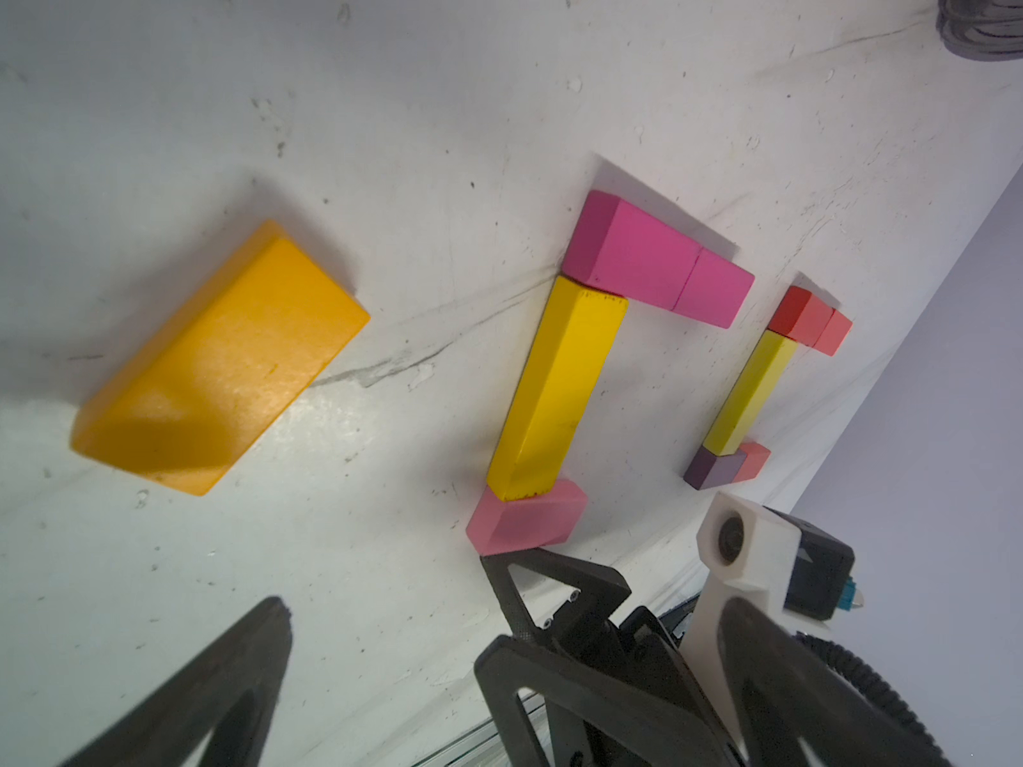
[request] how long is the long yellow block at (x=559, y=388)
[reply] 9.0 centimetres.
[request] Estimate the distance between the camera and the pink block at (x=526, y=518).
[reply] 19.7 centimetres.
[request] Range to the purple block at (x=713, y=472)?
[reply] 31.8 centimetres.
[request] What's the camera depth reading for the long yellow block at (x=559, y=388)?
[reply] 17.0 centimetres.
